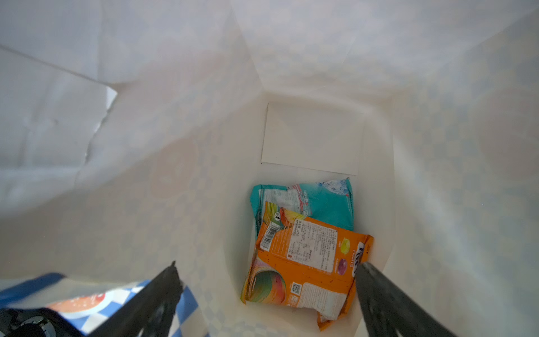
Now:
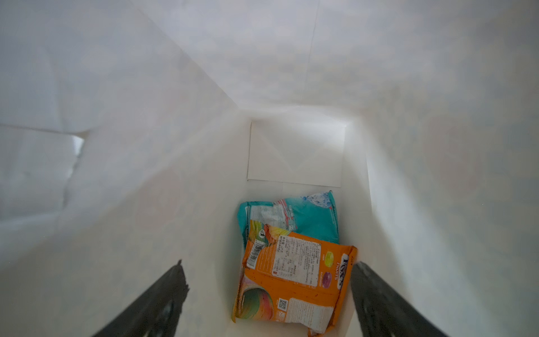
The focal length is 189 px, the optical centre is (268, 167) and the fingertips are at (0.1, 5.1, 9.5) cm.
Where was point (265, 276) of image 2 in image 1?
[279, 259]
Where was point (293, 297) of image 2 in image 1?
[307, 281]
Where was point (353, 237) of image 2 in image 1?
[368, 226]
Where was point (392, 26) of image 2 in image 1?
out of view
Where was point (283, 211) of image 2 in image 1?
[298, 196]
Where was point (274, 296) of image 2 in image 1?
[288, 280]
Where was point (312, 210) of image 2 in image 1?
[328, 196]
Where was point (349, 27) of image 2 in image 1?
out of view
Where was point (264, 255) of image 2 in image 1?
[279, 237]
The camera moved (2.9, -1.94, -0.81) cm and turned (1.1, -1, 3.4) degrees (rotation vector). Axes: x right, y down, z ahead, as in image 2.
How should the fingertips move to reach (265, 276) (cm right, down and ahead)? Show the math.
In image 1: (279, 259)
Lens distortion: small
With the camera's turn undone = (279, 259) rotated by (-1.1, 1, -3.4) degrees = (288, 263)
Disparity in x = 288 − 265 = 23 px
Pixels from centre = 288 − 268 = 20 px
Depth = (focal length × move right − pixels from centre × move ahead) ÷ disparity = (189 × 2.9 − 20 × (-0.81)) ÷ 23 = (548.1 − (-16.2)) ÷ 23 = 564.3 ÷ 23 = 24.5 cm
Right of the camera ≈ -0.4 cm
Down from the camera ≈ 13.2 cm
Offset = (right, down, depth) − fingertips = (-0.4, 13.2, 24.5) − (0.1, 5.1, 9.5) = (-0.5, 8.1, 15.0) cm
If I closed now, would that point be between the fingertips? no
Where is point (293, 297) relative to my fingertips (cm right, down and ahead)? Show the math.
In image 1: (307, 281)
Lens distortion: small
With the camera's turn undone = (307, 281) rotated by (-1.1, 1, -3.4) degrees = (318, 284)
Disparity in x = 318 − 293 = 25 px
Pixels from centre = 318 − 268 = 50 px
Depth = (focal length × move right − pixels from centre × move ahead) ÷ disparity = (189 × 2.9 − 50 × (-0.81)) ÷ 25 = (548.1 − (-40.5)) ÷ 25 = 588.6 ÷ 25 = 23.5 cm
Right of the camera ≈ 3.1 cm
Down from the camera ≈ 15.1 cm
Offset = (right, down, depth) − fingertips = (3.1, 15.1, 23.5) − (0.1, 5.1, 9.5) = (3.0, 10.0, 14.0) cm
If I closed now, would that point be between the fingertips? no
